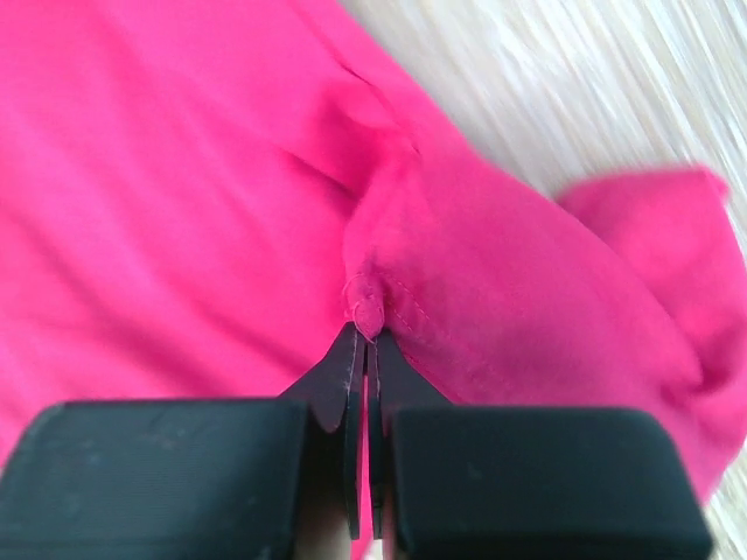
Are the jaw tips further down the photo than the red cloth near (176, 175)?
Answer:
yes
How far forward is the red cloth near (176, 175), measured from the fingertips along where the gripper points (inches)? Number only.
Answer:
2.6
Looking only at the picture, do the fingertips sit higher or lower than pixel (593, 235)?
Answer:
lower
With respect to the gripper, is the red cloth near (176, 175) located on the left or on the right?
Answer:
left
